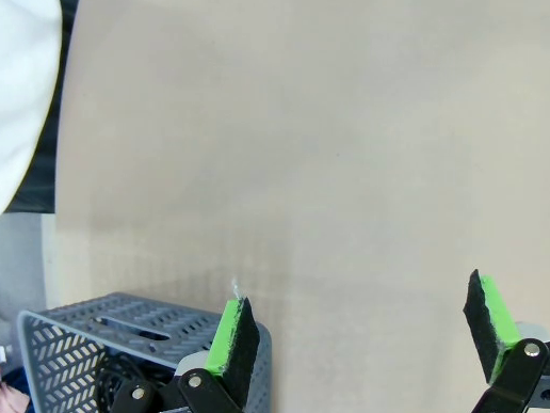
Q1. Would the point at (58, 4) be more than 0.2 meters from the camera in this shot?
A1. yes

